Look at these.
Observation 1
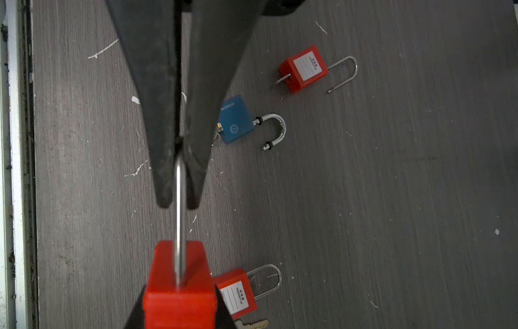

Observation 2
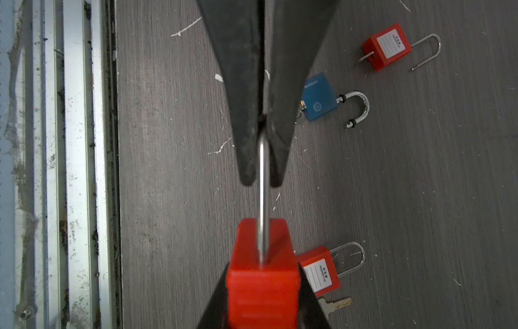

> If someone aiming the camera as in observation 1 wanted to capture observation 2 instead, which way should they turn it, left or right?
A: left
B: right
A: left
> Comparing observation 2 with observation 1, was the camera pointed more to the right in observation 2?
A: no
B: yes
A: no
